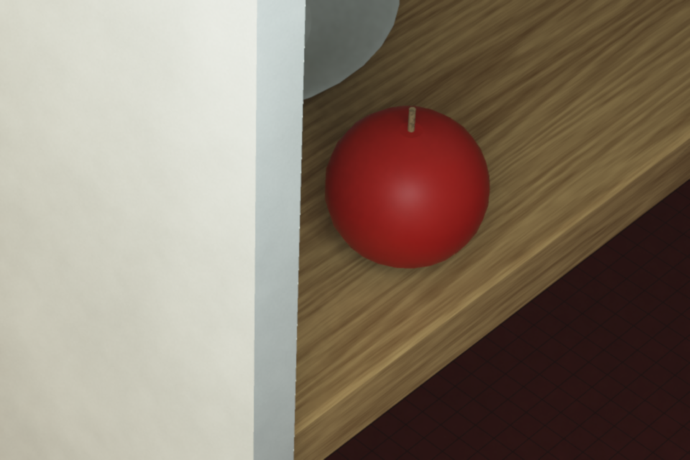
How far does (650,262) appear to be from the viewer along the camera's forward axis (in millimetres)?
2088

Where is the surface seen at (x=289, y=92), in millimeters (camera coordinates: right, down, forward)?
(-17, -41, 704)

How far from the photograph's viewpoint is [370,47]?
0.963 m

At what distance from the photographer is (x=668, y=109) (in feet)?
3.193

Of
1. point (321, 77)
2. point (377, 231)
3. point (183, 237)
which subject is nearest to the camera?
point (183, 237)

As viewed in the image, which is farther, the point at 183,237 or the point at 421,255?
the point at 421,255

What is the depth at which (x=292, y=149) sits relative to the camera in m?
0.722

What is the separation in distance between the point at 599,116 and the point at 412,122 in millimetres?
130

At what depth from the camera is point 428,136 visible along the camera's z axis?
86.9 centimetres

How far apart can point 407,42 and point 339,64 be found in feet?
0.163

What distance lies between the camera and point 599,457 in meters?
1.920

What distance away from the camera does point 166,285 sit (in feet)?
2.583

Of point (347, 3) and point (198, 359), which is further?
point (347, 3)

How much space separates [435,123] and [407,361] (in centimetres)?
9.0

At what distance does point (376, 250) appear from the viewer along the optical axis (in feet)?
2.869

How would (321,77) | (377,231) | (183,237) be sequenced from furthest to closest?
(321,77)
(377,231)
(183,237)

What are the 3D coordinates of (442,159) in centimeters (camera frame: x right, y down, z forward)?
(3.6, -2.6, 86.5)

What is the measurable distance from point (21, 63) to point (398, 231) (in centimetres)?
16.2

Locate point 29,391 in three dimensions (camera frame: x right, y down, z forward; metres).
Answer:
(-0.122, 0.062, 0.906)

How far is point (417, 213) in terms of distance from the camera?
861 millimetres

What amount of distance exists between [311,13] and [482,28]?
7.4cm

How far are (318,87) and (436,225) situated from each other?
0.348 ft

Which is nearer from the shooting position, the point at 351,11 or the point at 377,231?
the point at 377,231
